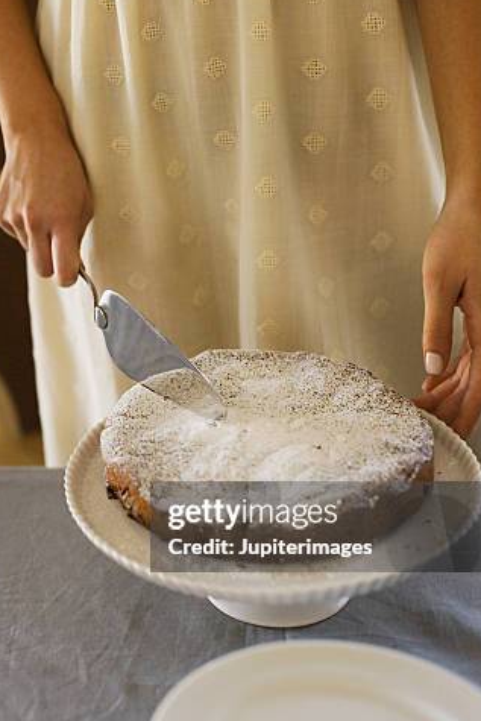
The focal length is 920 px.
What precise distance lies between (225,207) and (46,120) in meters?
0.20

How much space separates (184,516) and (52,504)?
21cm

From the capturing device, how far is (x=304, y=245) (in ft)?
3.21

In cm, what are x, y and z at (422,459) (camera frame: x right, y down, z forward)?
(13, 7, 66)

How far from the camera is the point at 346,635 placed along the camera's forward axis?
24.9 inches

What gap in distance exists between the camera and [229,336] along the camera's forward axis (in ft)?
3.44

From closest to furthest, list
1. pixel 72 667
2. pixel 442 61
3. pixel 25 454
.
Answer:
pixel 72 667 → pixel 442 61 → pixel 25 454

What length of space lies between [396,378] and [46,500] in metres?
0.43

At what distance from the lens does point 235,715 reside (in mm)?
463

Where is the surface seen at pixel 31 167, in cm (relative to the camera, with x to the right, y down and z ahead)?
(-21, -19, 92)

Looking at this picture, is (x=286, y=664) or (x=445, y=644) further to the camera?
(x=445, y=644)

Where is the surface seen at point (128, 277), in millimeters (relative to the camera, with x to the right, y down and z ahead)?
(-123, -92, 1015)

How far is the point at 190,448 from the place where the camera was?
0.66m

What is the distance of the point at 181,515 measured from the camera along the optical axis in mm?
617

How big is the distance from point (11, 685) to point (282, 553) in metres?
0.20

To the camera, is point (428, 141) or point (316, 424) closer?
point (316, 424)

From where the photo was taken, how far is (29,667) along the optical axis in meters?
0.61

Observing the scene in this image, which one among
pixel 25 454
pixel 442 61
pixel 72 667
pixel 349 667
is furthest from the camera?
pixel 25 454

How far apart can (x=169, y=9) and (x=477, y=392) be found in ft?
1.61

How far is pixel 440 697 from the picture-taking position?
1.55ft

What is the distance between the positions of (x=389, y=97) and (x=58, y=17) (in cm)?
37

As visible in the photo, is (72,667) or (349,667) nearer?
(349,667)

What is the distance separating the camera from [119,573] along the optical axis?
70 centimetres
